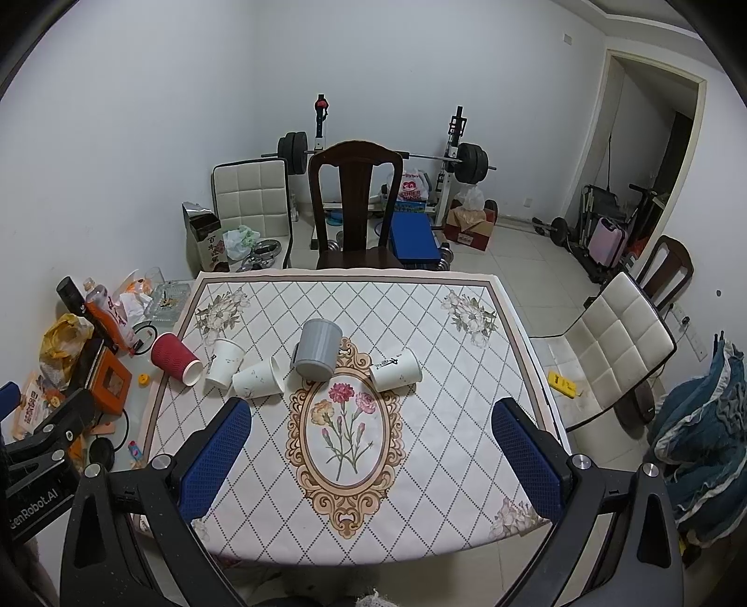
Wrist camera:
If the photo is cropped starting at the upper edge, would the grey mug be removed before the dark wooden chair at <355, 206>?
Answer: No
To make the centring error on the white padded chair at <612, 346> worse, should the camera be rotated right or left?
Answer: Left
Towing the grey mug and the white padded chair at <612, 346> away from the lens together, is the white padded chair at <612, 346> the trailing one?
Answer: No
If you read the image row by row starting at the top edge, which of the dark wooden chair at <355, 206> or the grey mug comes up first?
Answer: The dark wooden chair
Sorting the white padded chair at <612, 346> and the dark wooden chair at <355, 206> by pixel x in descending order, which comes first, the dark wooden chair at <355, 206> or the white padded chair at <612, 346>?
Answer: The white padded chair
